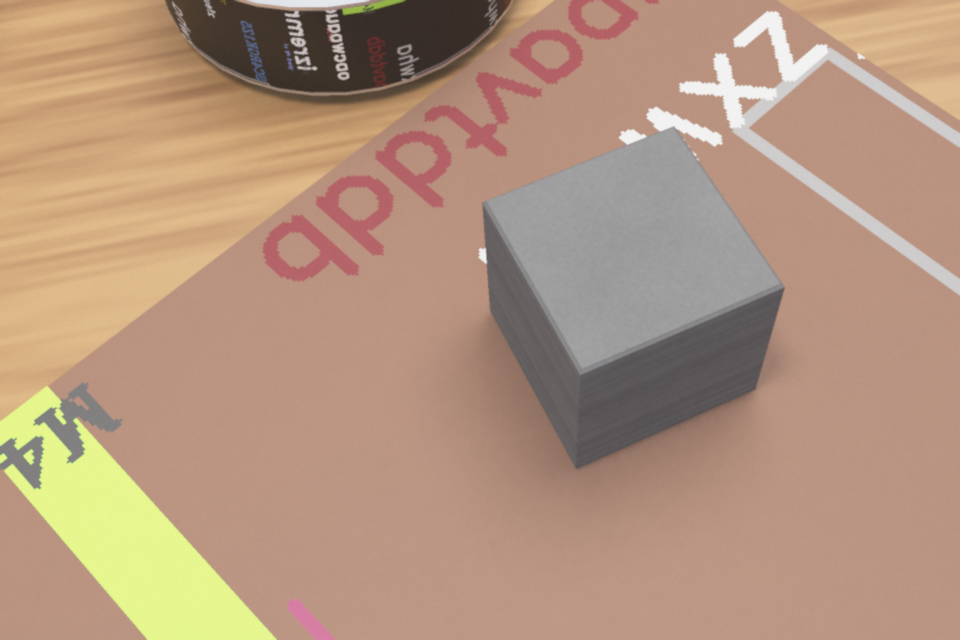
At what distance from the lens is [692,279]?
22.3 cm

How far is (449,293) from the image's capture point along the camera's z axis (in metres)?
0.27

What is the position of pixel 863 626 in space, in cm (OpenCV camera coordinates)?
(6.6, 5.3, 23.0)

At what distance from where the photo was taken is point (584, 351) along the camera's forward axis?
217 millimetres

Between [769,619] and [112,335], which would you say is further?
[112,335]

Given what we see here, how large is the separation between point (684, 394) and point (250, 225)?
9.8cm

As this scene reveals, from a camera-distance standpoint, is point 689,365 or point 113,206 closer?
point 689,365

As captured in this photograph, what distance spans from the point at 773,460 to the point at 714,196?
5.1 centimetres

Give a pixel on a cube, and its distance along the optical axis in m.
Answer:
[628, 294], 0.222 m

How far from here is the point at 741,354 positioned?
0.778 feet

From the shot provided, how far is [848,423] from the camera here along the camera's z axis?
0.820 ft

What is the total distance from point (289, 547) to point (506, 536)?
39 mm

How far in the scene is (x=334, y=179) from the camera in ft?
0.93

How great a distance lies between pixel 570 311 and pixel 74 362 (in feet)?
0.34

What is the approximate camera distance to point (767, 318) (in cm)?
22.9

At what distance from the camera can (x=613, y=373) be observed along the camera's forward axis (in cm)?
22.0

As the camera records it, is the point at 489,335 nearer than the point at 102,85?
Yes

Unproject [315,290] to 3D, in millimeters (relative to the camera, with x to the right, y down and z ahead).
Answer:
(-33, -6, 270)
